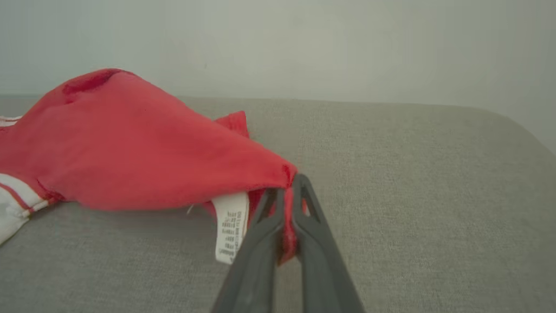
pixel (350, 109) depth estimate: 36.0 cm
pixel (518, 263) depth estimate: 18.0 cm
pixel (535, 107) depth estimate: 49.1 cm
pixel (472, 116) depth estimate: 35.4 cm
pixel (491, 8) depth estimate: 40.1 cm
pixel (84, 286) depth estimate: 18.1 cm
